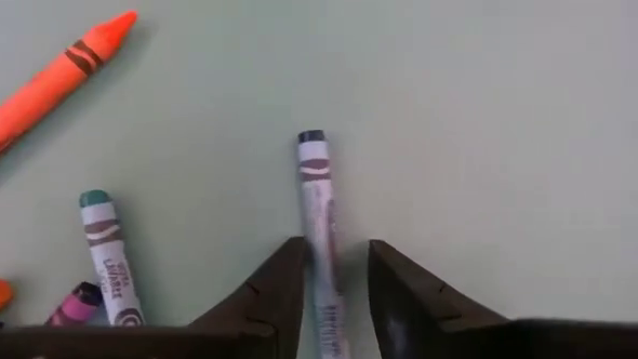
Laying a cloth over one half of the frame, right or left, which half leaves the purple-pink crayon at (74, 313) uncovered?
Right.
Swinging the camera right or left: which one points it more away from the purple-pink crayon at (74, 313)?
Right.
